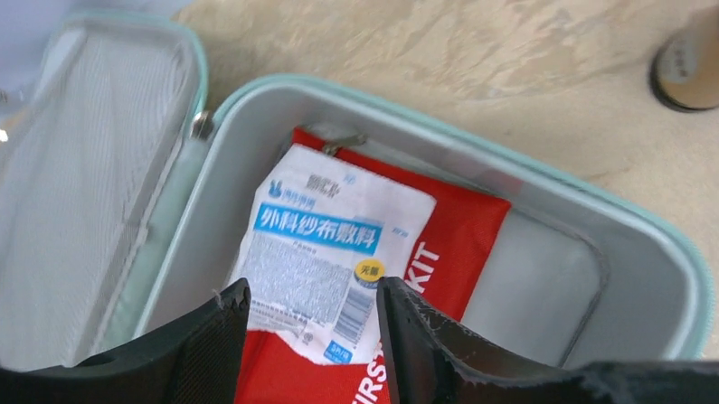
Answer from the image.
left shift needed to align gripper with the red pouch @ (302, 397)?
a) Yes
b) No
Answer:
a) Yes
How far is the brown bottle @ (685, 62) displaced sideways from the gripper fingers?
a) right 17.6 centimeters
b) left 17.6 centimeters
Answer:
a) right 17.6 centimeters
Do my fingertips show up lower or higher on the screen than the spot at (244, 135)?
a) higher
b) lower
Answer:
b) lower
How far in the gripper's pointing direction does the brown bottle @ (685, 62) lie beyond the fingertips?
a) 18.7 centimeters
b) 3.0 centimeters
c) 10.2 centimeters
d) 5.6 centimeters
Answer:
c) 10.2 centimeters
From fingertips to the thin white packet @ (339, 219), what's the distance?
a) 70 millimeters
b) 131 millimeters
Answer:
a) 70 millimeters
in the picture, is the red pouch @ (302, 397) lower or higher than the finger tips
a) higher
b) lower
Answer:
b) lower
